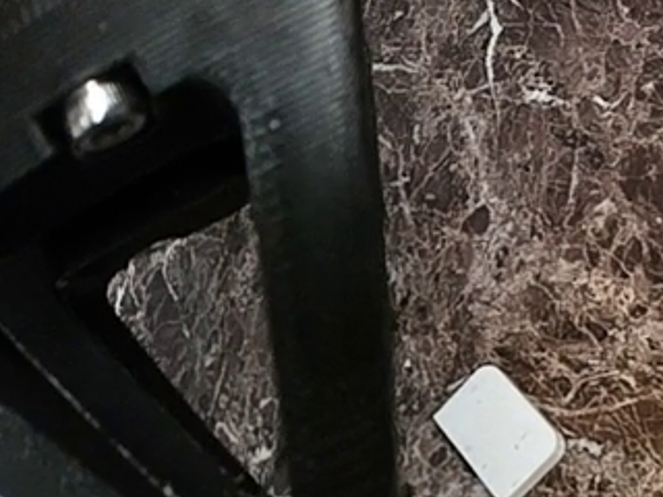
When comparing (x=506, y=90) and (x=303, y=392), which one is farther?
(x=506, y=90)

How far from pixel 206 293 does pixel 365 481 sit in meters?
0.419

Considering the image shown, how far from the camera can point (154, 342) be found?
1.615ft

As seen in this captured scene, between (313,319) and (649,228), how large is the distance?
26.5 centimetres

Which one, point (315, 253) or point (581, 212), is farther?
point (581, 212)

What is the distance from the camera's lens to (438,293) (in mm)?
348

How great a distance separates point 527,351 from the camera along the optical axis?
301mm

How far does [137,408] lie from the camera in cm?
8.1

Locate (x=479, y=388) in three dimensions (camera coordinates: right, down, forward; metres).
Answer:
(0.064, 0.059, 0.296)

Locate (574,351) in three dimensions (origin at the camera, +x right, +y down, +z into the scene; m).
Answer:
(0.103, 0.041, 0.286)

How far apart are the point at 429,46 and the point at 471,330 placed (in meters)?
0.201

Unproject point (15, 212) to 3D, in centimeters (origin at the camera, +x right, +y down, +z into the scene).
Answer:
(-3.0, -0.4, 6.4)

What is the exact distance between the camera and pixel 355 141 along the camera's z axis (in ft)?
0.195

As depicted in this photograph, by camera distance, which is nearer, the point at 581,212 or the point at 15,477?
the point at 15,477

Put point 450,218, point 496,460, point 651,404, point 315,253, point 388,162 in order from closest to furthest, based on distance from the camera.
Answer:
1. point 315,253
2. point 651,404
3. point 496,460
4. point 450,218
5. point 388,162

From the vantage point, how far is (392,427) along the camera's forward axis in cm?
6.5

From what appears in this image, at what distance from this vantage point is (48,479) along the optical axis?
6.4 cm

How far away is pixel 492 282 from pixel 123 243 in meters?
0.263

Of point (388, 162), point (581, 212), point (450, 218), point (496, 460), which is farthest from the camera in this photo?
point (388, 162)

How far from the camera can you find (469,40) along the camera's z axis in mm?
416

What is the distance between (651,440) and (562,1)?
253mm

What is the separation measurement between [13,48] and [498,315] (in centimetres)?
28.7

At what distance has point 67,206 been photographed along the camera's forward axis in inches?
2.63
